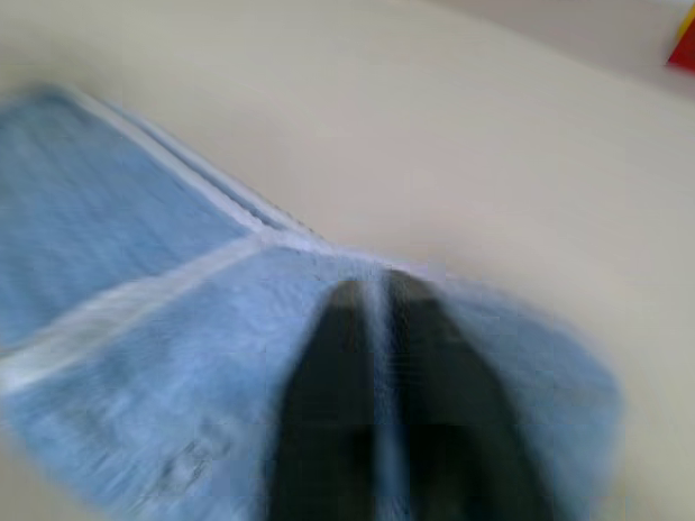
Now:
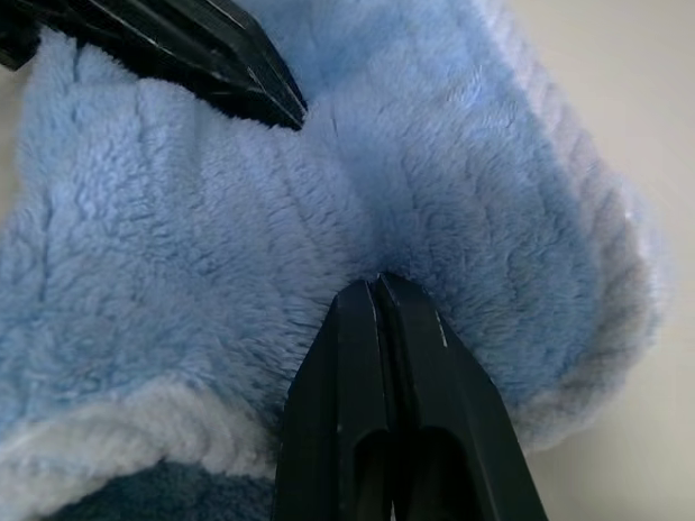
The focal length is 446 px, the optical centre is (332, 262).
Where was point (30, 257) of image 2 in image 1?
out of view
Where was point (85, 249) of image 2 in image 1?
out of view
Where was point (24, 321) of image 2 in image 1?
out of view
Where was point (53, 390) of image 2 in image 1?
out of view
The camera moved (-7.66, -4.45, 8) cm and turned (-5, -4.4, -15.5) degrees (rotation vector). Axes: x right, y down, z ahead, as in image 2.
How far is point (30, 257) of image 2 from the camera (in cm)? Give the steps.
Same point in image 1: out of view, so can't triangulate
Depth ≈ 6.7 cm
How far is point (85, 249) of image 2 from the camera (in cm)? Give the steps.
Same point in image 1: out of view, so can't triangulate
Depth ≈ 7.1 cm
